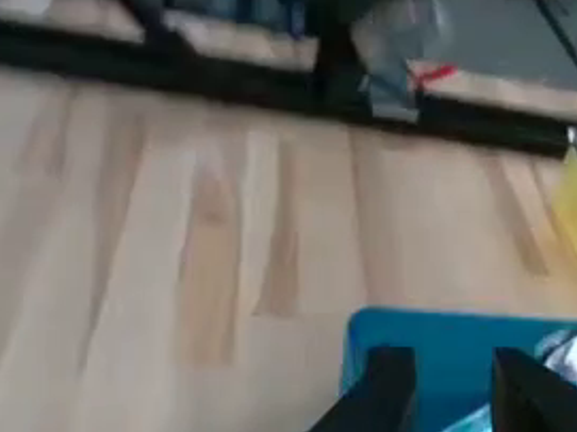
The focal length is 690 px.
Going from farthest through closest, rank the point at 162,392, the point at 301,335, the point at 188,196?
1. the point at 188,196
2. the point at 301,335
3. the point at 162,392

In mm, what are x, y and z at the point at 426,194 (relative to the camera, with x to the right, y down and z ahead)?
(130, -20, 643)

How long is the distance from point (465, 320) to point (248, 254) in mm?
185

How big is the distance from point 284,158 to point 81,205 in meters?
0.19

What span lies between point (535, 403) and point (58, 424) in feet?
1.20

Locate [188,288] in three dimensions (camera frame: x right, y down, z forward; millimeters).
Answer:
(-67, 51, 497)

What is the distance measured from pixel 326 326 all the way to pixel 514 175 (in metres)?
0.32

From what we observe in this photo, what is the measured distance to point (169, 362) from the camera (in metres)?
0.44

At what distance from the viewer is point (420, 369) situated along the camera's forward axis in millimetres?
437

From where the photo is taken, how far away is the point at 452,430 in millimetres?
385

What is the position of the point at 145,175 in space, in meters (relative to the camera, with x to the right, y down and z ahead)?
(-0.113, -0.032, 0.595)

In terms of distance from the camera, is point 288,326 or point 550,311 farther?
point 550,311

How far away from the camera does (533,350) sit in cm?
43.1

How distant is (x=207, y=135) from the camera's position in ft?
2.17

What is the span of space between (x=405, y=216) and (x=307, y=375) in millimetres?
211

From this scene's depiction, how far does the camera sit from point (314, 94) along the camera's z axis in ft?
2.37

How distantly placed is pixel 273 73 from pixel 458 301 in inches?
13.04

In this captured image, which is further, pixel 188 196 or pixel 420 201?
pixel 420 201

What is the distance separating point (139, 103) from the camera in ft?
2.25

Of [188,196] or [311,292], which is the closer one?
[311,292]

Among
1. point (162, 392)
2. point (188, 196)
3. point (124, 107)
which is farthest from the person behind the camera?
point (124, 107)

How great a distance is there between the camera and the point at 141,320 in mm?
467

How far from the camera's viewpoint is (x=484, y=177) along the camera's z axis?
687 millimetres
